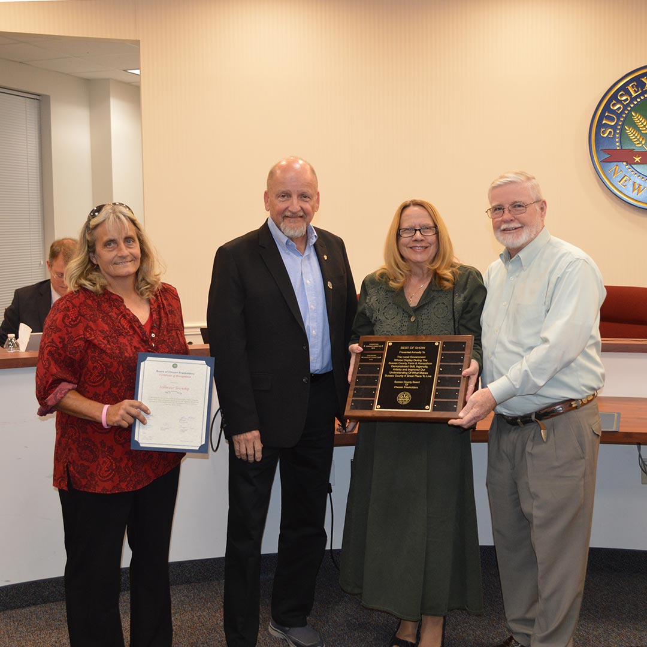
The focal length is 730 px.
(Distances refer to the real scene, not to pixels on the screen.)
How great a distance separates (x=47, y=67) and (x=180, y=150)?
3.01 meters

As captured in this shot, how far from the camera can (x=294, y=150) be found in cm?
517

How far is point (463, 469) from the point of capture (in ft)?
8.39

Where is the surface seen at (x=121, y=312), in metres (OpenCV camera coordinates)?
(-0.61, -0.03, 2.20)

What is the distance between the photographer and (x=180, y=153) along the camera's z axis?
5070 mm

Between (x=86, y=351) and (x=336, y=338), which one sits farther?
(x=336, y=338)

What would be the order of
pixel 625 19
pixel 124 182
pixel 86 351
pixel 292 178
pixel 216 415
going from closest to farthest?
1. pixel 86 351
2. pixel 292 178
3. pixel 216 415
4. pixel 625 19
5. pixel 124 182

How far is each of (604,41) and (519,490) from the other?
12.8 ft

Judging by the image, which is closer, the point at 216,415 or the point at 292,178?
the point at 292,178

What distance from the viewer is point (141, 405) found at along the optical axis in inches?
83.3

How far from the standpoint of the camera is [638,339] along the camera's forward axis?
3.72 m

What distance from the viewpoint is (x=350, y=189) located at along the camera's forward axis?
17.2 feet

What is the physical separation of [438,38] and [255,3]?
1.30m

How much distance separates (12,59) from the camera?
6824mm

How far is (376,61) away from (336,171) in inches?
32.1

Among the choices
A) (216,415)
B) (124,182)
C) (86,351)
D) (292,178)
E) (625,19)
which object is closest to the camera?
(86,351)

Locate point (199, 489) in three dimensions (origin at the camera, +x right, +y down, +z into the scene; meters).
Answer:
(-0.57, 0.76, 3.33)

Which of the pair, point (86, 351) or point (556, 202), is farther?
point (556, 202)

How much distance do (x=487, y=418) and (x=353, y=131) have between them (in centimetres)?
287

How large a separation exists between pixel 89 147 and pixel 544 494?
6757 mm

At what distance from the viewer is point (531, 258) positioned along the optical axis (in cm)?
242

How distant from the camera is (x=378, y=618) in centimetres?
302

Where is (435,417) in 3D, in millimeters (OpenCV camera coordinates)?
(355, 296, 2297)
